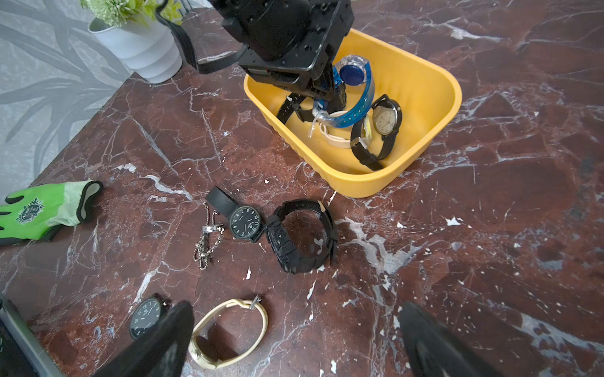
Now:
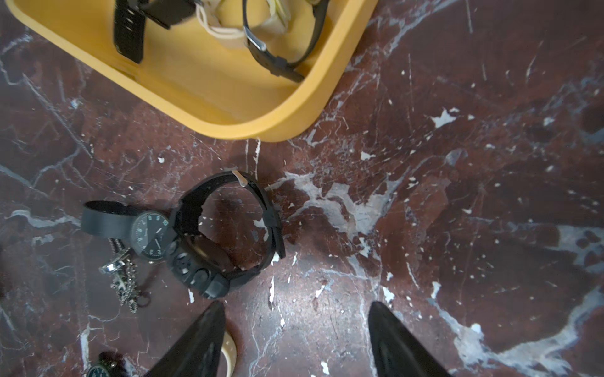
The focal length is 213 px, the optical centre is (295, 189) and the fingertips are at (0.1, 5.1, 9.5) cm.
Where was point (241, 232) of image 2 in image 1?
[303, 242]
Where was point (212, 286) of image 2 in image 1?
[293, 253]
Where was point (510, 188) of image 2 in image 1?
[490, 277]
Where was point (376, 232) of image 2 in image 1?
[397, 275]
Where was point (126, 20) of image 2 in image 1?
[284, 109]
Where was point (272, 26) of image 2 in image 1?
[366, 140]
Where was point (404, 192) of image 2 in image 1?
[421, 256]
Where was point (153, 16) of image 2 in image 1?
[299, 113]
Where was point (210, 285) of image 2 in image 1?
[292, 252]
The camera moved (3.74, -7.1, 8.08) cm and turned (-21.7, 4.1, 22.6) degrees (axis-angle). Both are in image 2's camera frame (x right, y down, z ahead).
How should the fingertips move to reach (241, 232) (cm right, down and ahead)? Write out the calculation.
In image 1: (303, 242)
Lens distortion: small
Without the rotation = (303, 242) rotated by (21.7, -4.1, -22.6) degrees = (292, 158)
Shift in y = 158 - 232 = -74 px
Pixels from centre = 158 - 189 = -31 px
Depth = (focal length × move down - pixels from centre × move ahead) / shift = (213 × (-7.1) - (-31) × 8.08) / (-74) = (-1512.3 - (-250.48)) / (-74) = -1261.82 / (-74) = 17.1 cm
Right of the camera ≈ -4.3 cm
Down from the camera ≈ 3.2 cm
From the fingertips = (right, down, depth) - fingertips = (-4.3, 3.2, 17.1) - (0.1, 5.1, 9.5) = (-4.4, -1.9, 7.6) cm
Between the fingers? no
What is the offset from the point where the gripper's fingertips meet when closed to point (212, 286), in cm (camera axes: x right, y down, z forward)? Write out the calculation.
In image 1: (293, 253)
Lens distortion: small
Without the rotation = (293, 253) rotated by (21.7, -4.1, -22.6) degrees = (287, 171)
Shift in y = 171 - 286 = -115 px
Pixels from centre = 171 - 189 = -18 px
Depth = (focal length × move down - pixels from centre × move ahead) / shift = (213 × (-7.1) - (-18) × 8.08) / (-115) = (-1512.3 - (-145.44)) / (-115) = -1366.86 / (-115) = 11.9 cm
Right of the camera ≈ -4.6 cm
Down from the camera ≈ 5.0 cm
From the fingertips = (right, down, depth) - fingertips = (-4.6, 5.0, 11.9) - (0.1, 5.1, 9.5) = (-4.7, -0.1, 2.4) cm
Between the fingers? no
